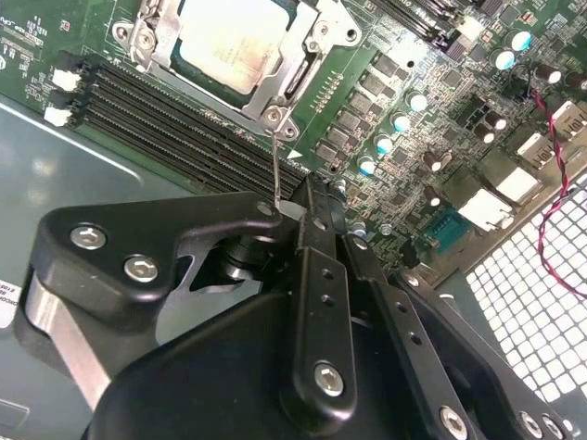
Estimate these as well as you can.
The segment joining the cpu cover at <293, 77> and the thin locking lever at <275, 160> has a length of 4.6 centimetres.
The camera sees the green motherboard at <414, 108> at a depth of 18.0 centimetres.
The distance from the camera to point <570, 101> is 16.8 centimetres.
The camera is separated from the thin locking lever at <275, 160> by 20.3 centimetres.
From the lens, the cpu cover at <293, 77> is about 17.7 centimetres away.
The z-distance from the camera to point <287, 154> is 20.4 centimetres.
